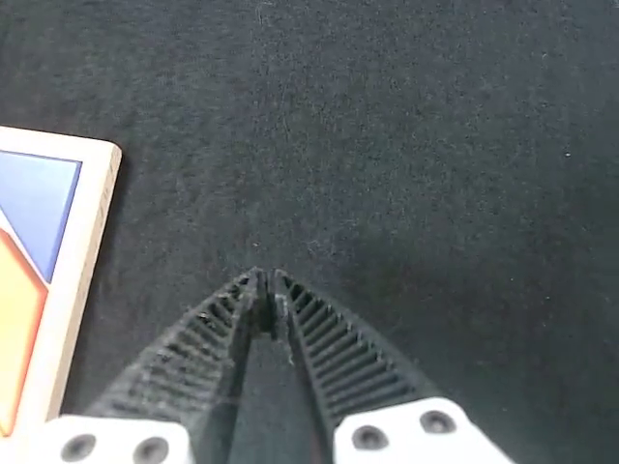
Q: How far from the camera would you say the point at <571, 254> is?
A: The camera is 17 cm from the point at <571, 254>.
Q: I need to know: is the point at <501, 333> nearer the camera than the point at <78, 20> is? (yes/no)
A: yes
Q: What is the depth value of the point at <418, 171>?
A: Somewhere near 18 cm.
